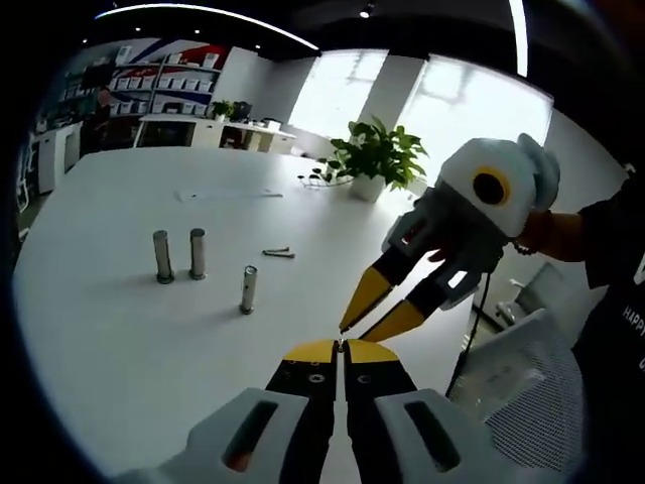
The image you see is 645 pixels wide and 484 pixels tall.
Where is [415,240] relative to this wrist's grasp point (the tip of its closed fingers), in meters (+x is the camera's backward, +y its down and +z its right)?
(-0.030, -0.062, 0.054)

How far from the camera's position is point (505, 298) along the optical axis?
1.829 m

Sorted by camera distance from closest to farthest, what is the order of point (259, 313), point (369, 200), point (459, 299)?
point (459, 299) → point (259, 313) → point (369, 200)

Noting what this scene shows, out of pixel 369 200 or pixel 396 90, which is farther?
pixel 396 90

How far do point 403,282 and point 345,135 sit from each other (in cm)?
327.1

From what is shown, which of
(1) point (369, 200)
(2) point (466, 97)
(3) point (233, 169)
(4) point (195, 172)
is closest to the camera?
(4) point (195, 172)

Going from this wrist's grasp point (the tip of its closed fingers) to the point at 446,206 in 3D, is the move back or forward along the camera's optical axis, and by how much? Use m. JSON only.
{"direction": "forward", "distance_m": 0.033}

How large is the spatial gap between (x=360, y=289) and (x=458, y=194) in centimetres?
9.6

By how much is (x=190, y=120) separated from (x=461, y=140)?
340.6 cm

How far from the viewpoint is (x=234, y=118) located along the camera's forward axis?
8.921 ft

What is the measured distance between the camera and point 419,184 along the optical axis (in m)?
2.411

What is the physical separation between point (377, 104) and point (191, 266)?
3.145m

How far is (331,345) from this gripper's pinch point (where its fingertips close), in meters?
0.016

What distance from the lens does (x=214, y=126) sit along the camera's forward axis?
207.3cm

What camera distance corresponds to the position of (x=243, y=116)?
9.350ft

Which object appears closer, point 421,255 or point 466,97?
point 421,255

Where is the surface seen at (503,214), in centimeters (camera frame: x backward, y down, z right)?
(-10.3, -2.0, 10.5)

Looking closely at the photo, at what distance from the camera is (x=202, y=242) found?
0.216 meters

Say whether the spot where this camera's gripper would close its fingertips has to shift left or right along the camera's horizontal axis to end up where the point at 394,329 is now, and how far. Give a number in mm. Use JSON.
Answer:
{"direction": "right", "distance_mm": 34}

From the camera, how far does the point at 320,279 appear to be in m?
0.335

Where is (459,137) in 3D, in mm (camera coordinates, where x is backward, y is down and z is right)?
(-2019, -1303, 1486)

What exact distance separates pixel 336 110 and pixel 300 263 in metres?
3.661

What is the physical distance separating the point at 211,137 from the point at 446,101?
3041 millimetres

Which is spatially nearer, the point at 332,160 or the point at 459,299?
the point at 459,299

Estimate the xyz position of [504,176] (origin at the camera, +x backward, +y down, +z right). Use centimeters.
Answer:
(-9.1, -4.0, 9.8)

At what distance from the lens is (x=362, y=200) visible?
880 mm

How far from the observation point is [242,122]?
282.1 centimetres
